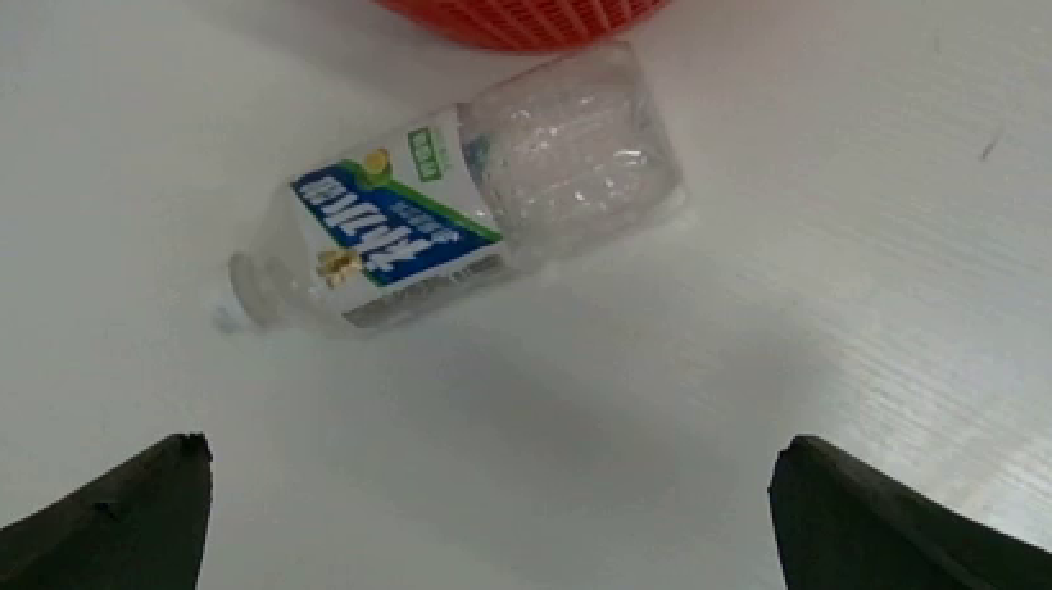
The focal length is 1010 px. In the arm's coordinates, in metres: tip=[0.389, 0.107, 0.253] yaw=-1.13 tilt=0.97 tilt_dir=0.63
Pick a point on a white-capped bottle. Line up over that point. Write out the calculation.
White-capped bottle: pixel (545, 168)
Going straight down, the gripper lands at: (665, 419)
Error right in the picture ~ -0.035 m
Error up in the picture ~ 0.090 m
Picture right, in the arm's axes = (cos(yaw), sin(yaw)) = (cos(-1.13), sin(-1.13)) = (0.427, -0.904)
Picture up, in the arm's axes = (-sin(yaw), cos(yaw)) = (0.904, 0.427)
Move = error right * picture right + error up * picture up = -0.035 * (0.427, -0.904) + 0.090 * (0.904, 0.427) = (0.066, 0.070) m
Goal = tip + move = (0.389, 0.107) + (0.066, 0.070) = (0.455, 0.177) m
Distance to move = sqrt(0.066**2 + 0.070**2) = 0.096 m
Lined up before the move (within 0.02 m)? 0.096 >= 0.02, so no
